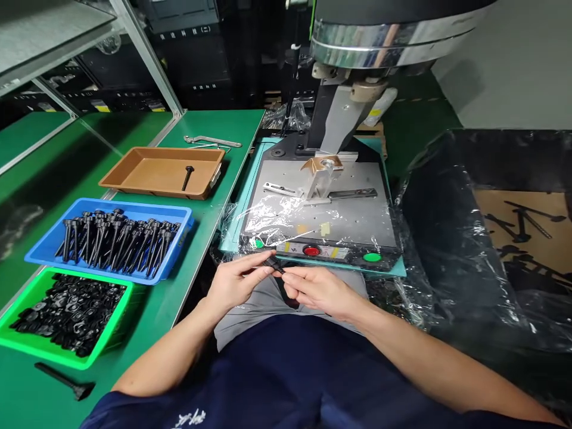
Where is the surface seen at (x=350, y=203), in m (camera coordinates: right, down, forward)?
(0.166, -0.038, 0.548)

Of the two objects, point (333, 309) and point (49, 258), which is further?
point (49, 258)

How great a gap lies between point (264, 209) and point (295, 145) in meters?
0.37

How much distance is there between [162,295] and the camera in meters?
0.38

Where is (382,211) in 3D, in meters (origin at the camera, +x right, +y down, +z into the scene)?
(0.239, -0.008, 0.546)

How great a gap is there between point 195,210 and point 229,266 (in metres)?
0.32

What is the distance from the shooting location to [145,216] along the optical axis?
0.48 meters

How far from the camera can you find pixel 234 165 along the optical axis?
639mm

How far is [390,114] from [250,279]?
2.60 m

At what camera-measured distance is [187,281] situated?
403 mm

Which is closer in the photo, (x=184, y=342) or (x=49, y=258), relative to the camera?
(x=184, y=342)

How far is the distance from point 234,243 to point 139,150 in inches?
22.52

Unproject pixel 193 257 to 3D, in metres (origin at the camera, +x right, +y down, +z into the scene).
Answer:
(-0.236, 0.148, 0.440)

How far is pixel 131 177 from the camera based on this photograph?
0.57m

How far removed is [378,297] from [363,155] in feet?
1.79

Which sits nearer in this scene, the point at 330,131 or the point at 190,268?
the point at 330,131

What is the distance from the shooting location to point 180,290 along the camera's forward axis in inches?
15.35

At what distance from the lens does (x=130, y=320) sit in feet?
1.12

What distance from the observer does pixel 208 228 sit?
0.49 m

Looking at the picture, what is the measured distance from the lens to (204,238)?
0.47 metres

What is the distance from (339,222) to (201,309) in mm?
385
